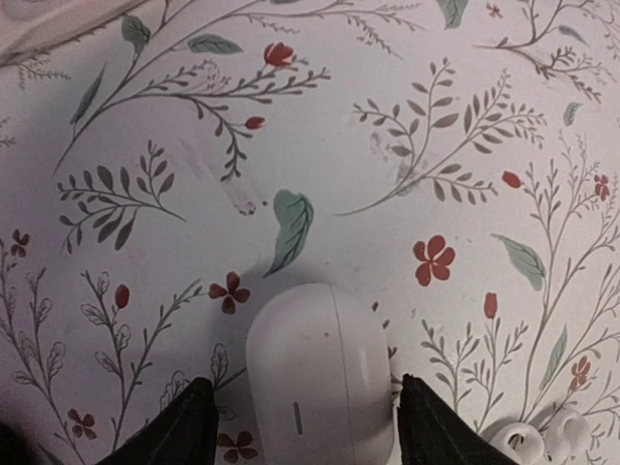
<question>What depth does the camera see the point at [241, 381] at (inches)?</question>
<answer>3.9 in.</answer>
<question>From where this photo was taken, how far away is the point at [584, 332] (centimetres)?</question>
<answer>10.5 cm.</answer>
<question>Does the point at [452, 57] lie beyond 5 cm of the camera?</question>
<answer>Yes.</answer>
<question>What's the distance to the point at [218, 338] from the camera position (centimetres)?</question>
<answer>9.9 cm.</answer>
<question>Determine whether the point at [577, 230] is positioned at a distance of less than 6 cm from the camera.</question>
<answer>No.</answer>
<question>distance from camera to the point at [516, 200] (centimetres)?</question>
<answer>11.0 cm.</answer>
